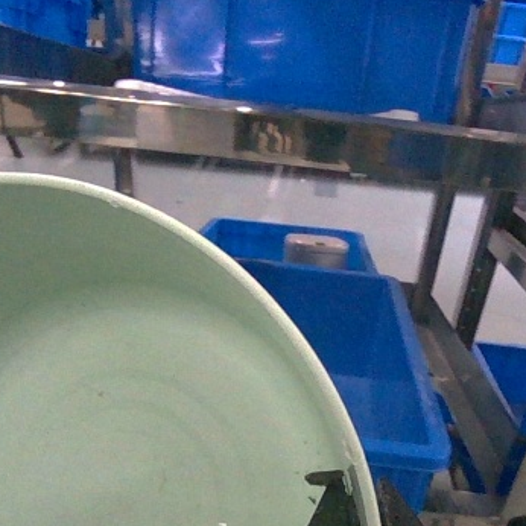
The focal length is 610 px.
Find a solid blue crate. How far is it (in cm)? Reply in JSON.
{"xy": [350, 46], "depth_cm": 81.7}
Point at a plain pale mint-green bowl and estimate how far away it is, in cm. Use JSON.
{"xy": [70, 420], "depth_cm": 13.2}
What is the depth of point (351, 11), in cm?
79.6
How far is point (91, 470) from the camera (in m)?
0.133
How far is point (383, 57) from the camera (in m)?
0.826
